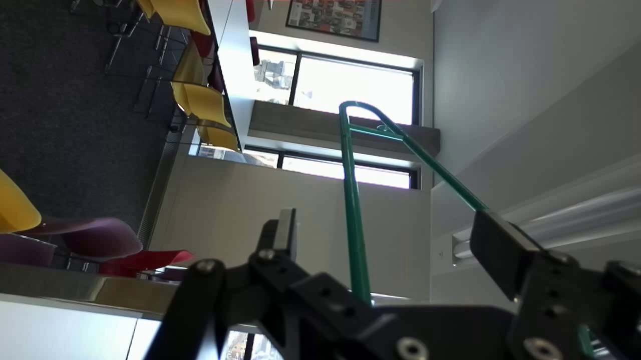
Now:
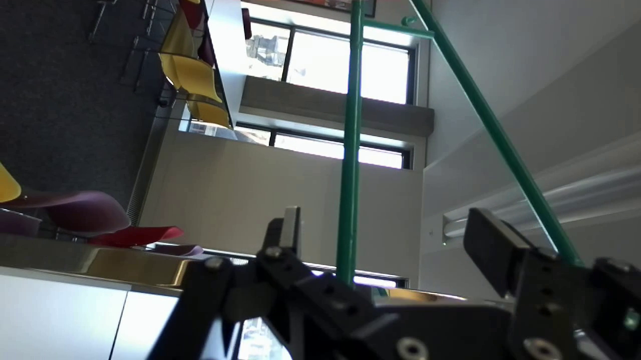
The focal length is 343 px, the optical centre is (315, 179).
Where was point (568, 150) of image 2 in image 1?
[575, 169]
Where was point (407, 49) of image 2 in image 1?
[412, 71]
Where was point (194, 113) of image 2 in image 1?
[204, 138]
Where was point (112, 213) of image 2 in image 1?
[124, 239]
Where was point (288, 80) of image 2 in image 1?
[295, 103]
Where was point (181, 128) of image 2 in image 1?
[191, 152]
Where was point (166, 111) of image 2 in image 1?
[177, 136]
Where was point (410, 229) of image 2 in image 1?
[420, 249]
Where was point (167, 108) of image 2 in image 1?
[177, 133]
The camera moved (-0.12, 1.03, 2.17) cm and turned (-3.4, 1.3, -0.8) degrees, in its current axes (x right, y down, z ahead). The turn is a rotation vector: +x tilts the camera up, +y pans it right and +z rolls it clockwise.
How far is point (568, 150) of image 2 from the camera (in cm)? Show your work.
In image 1: (575, 169)
Lens distortion: small
Without the rotation = (575, 169) rotated by (3.4, -1.3, 0.8) degrees = (564, 152)
Disparity in x = 564 - 568 = -4 px, too small to triangulate
Estimated depth ≈ 132.5 cm
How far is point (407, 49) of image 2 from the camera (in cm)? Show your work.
In image 1: (412, 71)
Lens distortion: small
Without the rotation = (412, 71) rotated by (3.4, -1.3, 0.8) degrees = (407, 50)
Disparity in y = 50 - 49 = 1 px, too small to triangulate
Estimated depth ≈ 457.9 cm
